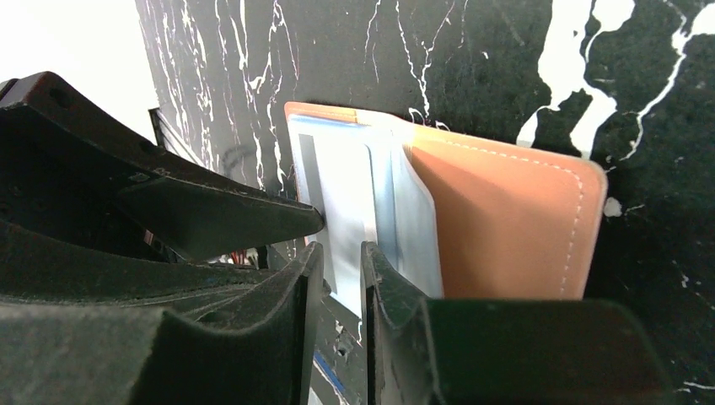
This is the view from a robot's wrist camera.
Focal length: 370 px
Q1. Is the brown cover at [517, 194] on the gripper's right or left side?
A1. right

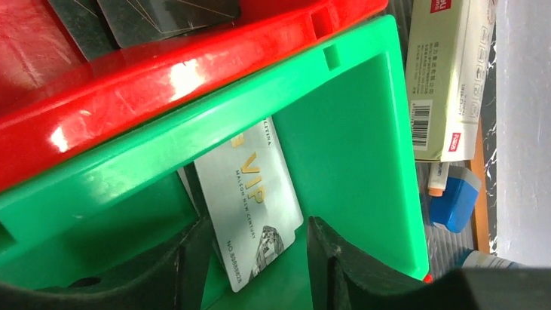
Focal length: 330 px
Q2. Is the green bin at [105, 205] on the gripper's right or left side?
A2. left

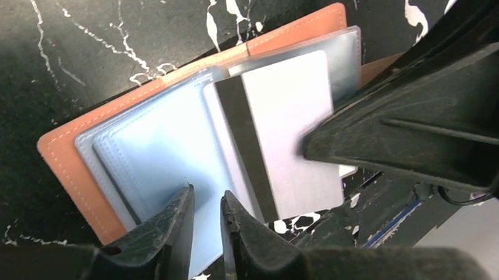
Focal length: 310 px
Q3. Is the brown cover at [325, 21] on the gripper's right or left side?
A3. right

